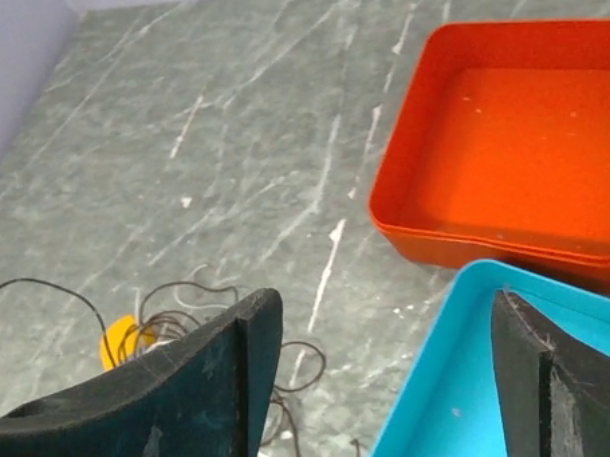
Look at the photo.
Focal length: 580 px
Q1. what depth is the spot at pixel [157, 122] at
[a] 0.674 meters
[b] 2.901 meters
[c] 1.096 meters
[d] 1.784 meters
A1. a

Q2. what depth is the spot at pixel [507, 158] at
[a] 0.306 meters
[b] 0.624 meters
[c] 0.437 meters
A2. c

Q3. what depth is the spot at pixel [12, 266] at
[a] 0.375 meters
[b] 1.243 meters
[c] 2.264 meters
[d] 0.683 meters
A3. d

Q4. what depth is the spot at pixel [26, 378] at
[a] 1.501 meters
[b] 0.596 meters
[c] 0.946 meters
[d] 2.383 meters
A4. b

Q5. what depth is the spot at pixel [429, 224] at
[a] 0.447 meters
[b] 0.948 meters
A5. a

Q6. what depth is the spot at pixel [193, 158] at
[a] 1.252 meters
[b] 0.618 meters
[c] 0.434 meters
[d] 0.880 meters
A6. b

